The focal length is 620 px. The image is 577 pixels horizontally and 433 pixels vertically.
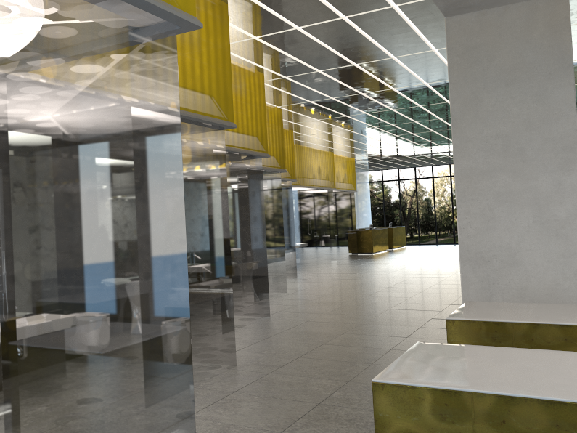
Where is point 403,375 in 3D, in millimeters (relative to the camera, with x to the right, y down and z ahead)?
(796, 1150, 4796)

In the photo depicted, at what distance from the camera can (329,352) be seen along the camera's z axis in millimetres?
11120

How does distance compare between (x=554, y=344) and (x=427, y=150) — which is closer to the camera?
(x=554, y=344)

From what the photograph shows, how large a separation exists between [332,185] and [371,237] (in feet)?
21.8

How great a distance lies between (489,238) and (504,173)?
0.99 metres

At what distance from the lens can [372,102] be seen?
67.0 feet

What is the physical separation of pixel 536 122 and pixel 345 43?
4612 mm

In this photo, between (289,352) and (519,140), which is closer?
(519,140)

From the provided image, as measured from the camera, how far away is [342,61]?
14.8m

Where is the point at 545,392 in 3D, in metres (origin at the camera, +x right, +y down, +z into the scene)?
(1.57, 1.11, 4.37)

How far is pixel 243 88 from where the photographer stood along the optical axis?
1418cm

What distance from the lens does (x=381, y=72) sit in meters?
16.3

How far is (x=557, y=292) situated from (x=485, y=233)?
122cm

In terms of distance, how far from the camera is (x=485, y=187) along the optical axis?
10.2 metres

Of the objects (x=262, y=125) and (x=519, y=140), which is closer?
(x=519, y=140)

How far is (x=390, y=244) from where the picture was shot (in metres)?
44.8

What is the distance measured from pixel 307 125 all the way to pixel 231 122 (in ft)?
47.5

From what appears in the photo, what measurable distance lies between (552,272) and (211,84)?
18.5ft

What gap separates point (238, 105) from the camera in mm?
13894

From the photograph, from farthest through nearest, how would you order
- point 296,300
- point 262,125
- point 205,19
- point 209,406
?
point 296,300, point 262,125, point 205,19, point 209,406

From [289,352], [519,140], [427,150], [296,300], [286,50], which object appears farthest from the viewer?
[427,150]

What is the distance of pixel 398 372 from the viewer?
4.88 meters

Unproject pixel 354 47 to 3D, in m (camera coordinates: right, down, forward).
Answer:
(1.35, -3.58, 13.69)
